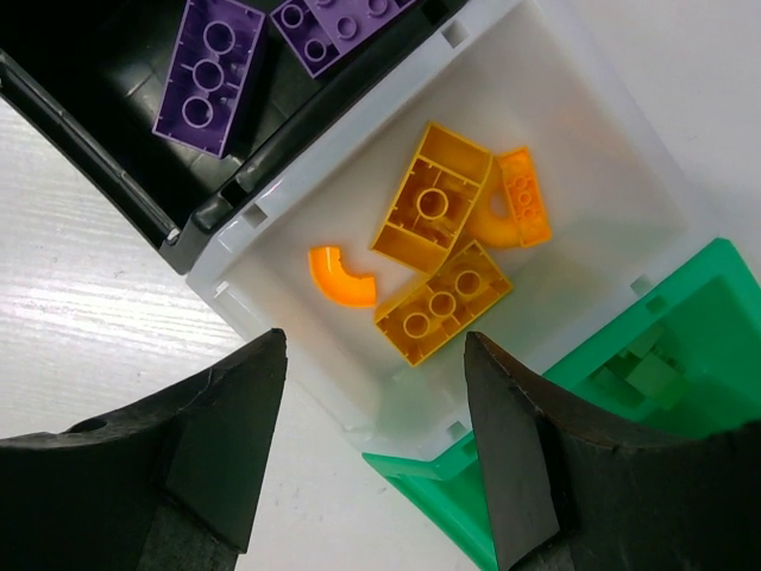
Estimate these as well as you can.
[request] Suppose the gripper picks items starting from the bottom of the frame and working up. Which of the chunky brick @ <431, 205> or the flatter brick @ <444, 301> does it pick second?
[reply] The chunky brick
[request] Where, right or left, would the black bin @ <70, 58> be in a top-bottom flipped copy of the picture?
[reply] Left
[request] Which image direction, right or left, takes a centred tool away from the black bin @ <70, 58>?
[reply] Right
